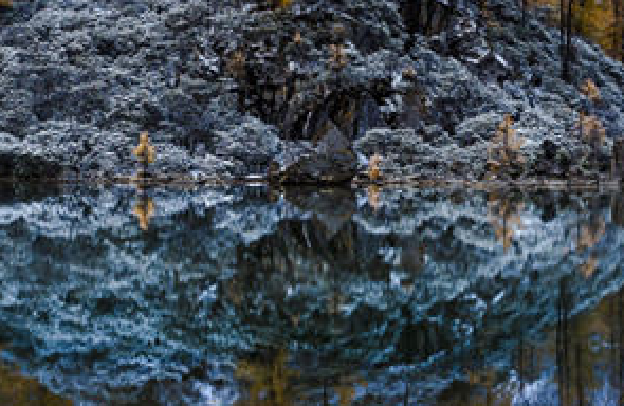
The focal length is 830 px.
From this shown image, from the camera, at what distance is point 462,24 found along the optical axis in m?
63.3

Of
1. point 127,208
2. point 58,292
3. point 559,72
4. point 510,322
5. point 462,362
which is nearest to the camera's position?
point 462,362

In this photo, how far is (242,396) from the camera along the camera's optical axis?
8.95 meters

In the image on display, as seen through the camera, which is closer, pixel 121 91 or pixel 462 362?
pixel 462 362

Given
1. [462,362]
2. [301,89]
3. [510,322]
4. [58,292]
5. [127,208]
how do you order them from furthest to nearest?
[301,89]
[127,208]
[58,292]
[510,322]
[462,362]

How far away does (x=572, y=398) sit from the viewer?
8.76 metres

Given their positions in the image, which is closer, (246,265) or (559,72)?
(246,265)

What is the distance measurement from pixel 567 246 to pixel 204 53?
4154cm

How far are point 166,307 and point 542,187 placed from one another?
4408cm

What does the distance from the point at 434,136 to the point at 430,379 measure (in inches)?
1896

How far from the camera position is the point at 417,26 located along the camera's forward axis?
6384 cm

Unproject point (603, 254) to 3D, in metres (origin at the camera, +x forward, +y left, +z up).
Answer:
(19.72, -7.05, -1.25)

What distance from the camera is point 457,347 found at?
430 inches

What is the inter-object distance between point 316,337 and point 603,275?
7.82 metres

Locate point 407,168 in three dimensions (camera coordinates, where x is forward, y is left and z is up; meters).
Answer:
(55.01, -6.39, 2.34)

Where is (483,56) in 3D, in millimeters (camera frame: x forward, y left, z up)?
(62179, -13045, 11186)

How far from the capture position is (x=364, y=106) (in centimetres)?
5612

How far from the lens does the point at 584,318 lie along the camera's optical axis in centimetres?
1260

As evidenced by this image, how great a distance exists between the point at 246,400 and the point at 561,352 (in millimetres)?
4277

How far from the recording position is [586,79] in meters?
67.2

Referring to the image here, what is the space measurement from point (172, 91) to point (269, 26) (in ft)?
27.5

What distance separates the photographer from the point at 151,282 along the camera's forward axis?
15839 mm

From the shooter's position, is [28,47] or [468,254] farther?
[28,47]
